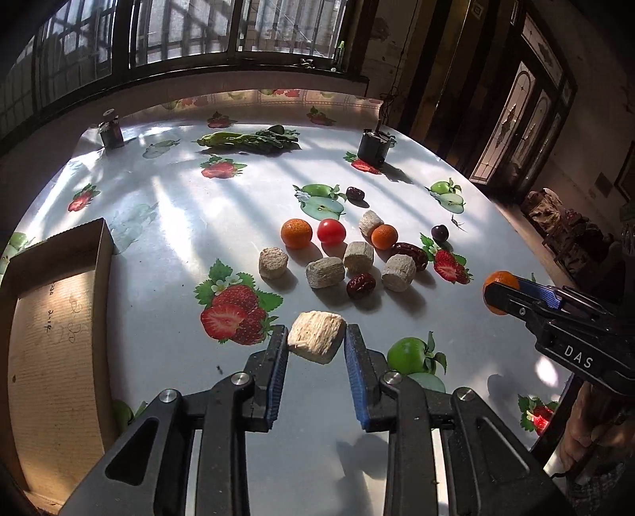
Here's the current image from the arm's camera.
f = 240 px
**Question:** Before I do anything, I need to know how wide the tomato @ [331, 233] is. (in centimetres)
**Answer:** 3.1

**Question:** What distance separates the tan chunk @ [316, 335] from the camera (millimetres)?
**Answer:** 112

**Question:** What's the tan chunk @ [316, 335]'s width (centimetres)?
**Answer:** 2.5

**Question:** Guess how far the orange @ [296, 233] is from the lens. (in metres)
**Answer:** 0.245

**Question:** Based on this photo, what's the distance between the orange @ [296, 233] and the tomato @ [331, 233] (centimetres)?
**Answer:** 3.9

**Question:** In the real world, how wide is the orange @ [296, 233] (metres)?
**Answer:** 0.033

